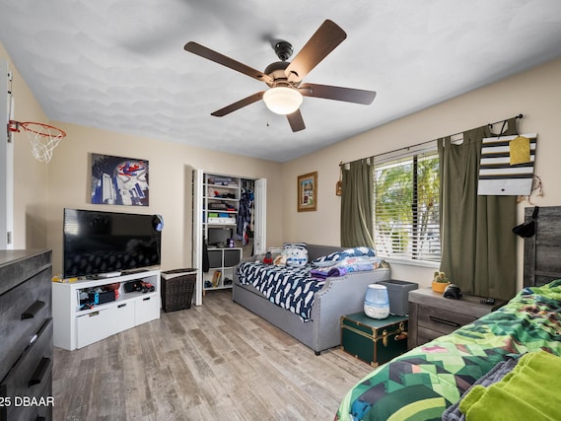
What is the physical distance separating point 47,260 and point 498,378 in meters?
1.83

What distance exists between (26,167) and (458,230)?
4166mm

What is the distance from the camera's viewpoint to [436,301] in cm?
214

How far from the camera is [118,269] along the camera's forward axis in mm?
3231

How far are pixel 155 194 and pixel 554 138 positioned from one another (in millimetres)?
4504

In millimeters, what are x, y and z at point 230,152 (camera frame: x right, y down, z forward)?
(-874, -1023, 4681)

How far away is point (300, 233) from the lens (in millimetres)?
4724

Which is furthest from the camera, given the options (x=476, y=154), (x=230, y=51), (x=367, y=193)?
(x=367, y=193)

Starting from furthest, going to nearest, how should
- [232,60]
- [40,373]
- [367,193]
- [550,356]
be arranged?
[367,193]
[232,60]
[40,373]
[550,356]

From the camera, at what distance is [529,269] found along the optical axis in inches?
77.8

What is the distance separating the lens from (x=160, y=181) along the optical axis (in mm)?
4099

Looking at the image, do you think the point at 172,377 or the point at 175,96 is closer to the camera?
the point at 172,377

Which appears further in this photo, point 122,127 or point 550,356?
point 122,127

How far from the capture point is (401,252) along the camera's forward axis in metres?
3.04

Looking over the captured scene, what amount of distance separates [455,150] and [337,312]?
1938 millimetres

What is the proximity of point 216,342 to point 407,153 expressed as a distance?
2.91 m

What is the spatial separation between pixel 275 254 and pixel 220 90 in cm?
257

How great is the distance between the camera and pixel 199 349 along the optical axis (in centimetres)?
257

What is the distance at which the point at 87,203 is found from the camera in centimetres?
362

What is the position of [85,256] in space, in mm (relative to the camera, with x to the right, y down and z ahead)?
(-2091, 498, 2919)

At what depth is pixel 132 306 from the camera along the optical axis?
3133mm

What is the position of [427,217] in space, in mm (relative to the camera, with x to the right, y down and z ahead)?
(1586, 75, 2784)

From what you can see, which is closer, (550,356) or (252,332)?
(550,356)
